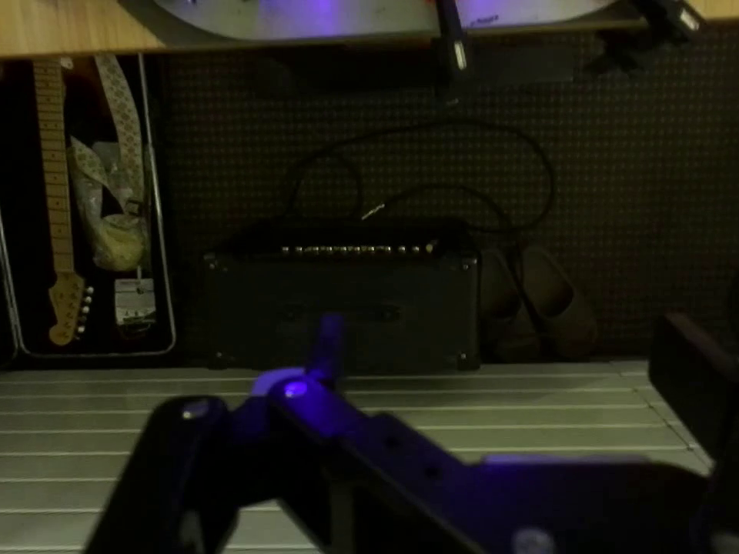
**Say the depth of the point at 620,211.**
The depth of the point at 620,211 is 1.30 meters.

**Work out how far the point at 476,378 is from the camera's viewpoint.**
From the lens, the point at 476,378 is about 1.18 meters away.

**How much further from the lens than the point at 8,532 is the point at 629,118?**
Depth-wise, the point at 629,118 exceeds the point at 8,532 by 0.52 meters.

**Where along the depth axis is the point at 195,291, counting from the camera?**
The distance between the camera and the point at 195,291 comes out to 1.40 meters.

